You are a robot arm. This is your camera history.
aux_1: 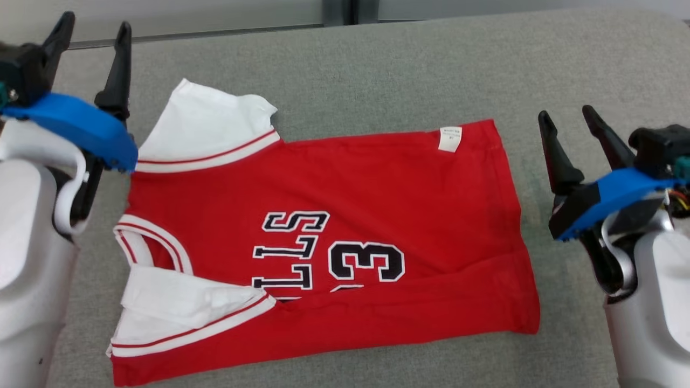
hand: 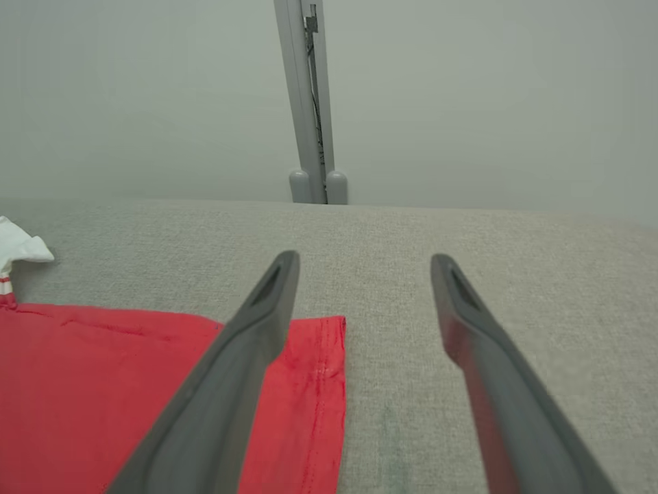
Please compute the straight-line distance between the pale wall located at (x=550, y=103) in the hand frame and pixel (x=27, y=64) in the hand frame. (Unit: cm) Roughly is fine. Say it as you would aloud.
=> Eighty-three centimetres.
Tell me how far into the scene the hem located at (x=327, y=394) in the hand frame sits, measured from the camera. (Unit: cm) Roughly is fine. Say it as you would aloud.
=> Eighteen centimetres.
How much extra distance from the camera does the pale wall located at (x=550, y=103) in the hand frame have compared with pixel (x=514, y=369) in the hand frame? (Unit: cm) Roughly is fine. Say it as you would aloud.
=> Thirty-nine centimetres.
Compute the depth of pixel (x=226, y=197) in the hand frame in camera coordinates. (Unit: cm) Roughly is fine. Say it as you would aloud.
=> Sixty-nine centimetres.
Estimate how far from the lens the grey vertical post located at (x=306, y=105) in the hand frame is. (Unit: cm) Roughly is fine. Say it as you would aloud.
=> Fifty-four centimetres.
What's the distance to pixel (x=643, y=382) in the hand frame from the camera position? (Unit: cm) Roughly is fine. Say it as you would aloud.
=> Eighteen centimetres.
